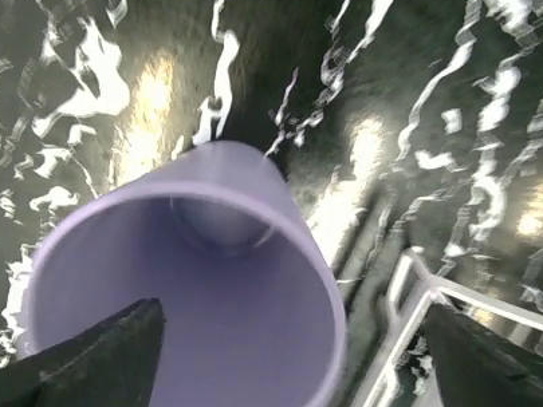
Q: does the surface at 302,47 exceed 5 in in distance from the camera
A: yes
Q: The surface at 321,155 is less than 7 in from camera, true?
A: no
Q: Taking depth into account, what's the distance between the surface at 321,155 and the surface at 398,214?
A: Just about 2.0 in.
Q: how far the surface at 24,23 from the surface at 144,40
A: Somewhere around 2.0 in.
